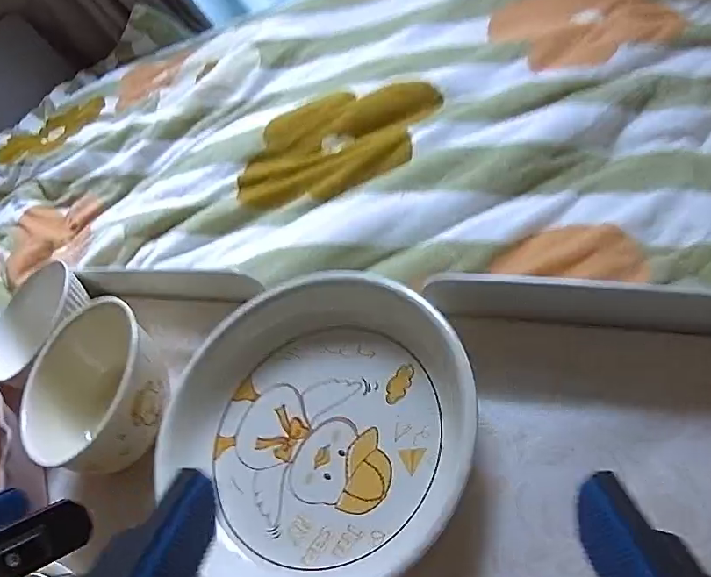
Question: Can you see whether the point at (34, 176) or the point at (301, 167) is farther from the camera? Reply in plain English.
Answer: the point at (34, 176)

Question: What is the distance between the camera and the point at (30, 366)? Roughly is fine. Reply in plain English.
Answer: I'd say 0.33 m.

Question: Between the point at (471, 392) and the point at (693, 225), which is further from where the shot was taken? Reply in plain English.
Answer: The point at (693, 225) is the more distant one.

